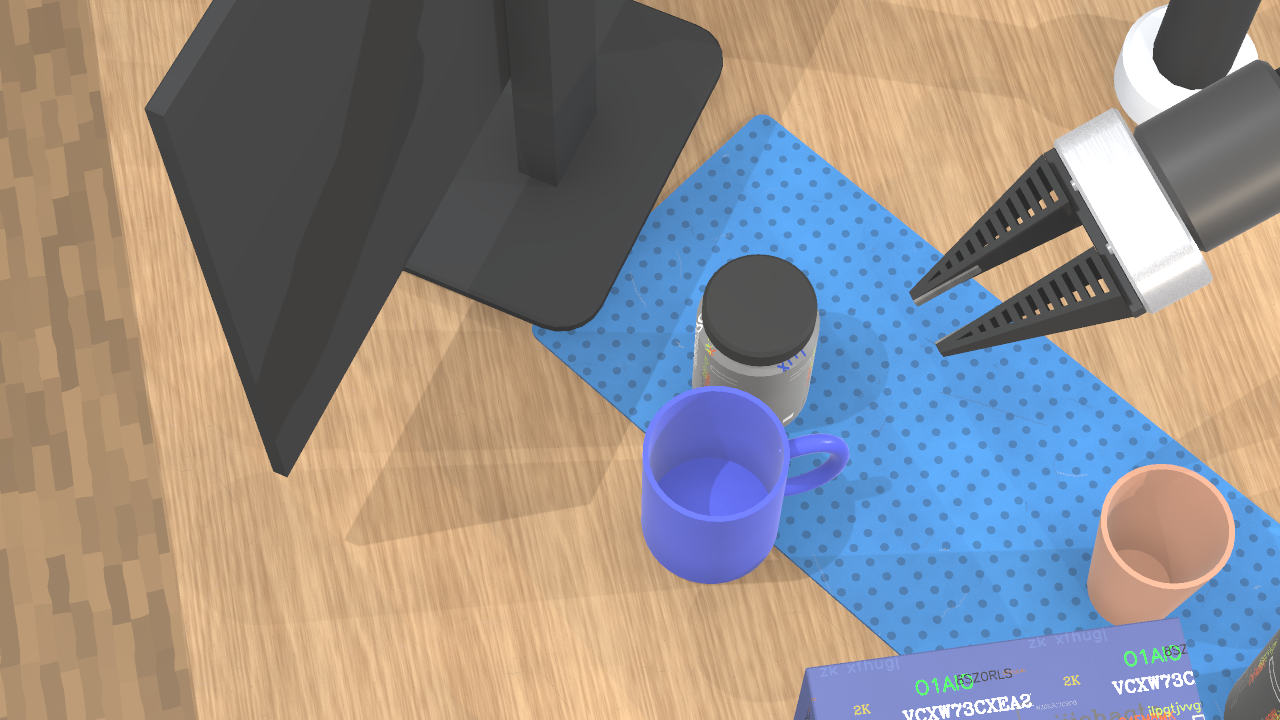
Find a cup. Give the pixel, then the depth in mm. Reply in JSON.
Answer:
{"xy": [1157, 543], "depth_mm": 1251}

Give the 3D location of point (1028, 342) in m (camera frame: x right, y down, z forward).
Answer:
(0.221, -0.010, 1.322)

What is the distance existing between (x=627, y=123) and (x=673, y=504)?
11.30 inches

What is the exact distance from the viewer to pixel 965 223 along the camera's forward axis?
1358 millimetres

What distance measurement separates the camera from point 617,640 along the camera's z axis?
1.248m

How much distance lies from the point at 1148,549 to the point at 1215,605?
47mm

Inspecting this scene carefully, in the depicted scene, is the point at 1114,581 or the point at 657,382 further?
the point at 657,382

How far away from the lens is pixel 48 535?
1.936 m

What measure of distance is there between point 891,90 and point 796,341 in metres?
0.254

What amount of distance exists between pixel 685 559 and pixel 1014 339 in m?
0.276

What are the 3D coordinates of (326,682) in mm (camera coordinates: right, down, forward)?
(-167, 172, 1237)

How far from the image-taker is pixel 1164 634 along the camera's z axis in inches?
40.57

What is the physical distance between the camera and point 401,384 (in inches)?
51.61

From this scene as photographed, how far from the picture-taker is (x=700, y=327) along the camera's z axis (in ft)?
4.028

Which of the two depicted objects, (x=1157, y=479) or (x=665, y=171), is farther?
(x=665, y=171)

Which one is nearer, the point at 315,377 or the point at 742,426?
the point at 315,377

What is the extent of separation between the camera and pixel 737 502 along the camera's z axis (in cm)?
127.5

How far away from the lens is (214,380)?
1311 millimetres
